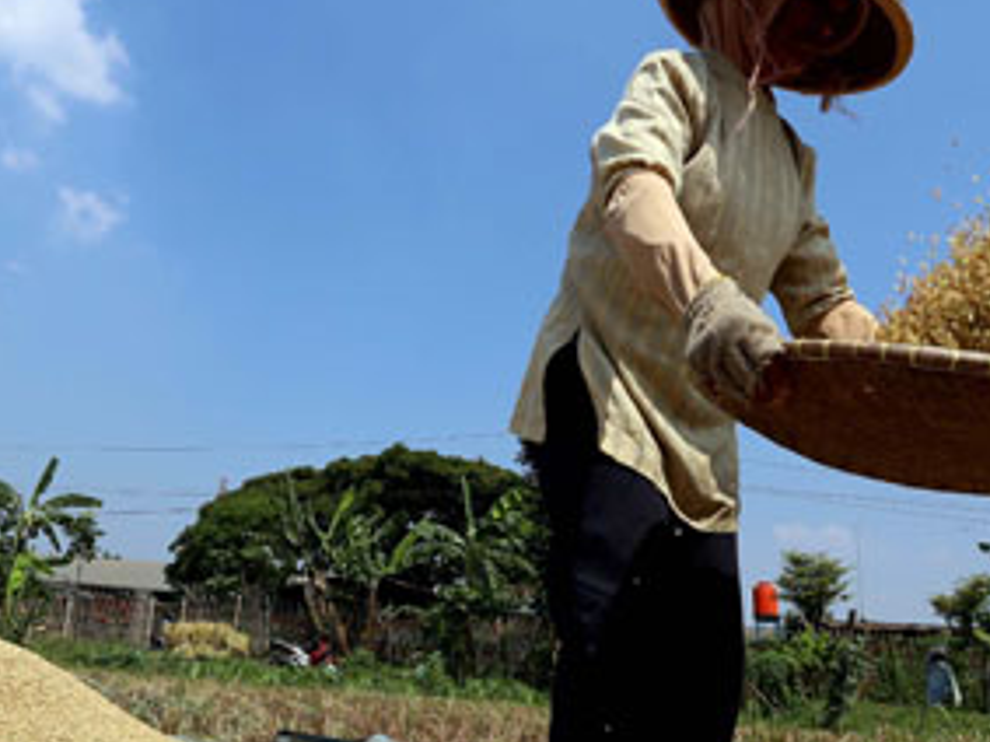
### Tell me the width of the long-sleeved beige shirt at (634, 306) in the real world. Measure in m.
0.43m

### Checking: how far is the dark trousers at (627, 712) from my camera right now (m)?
1.83m

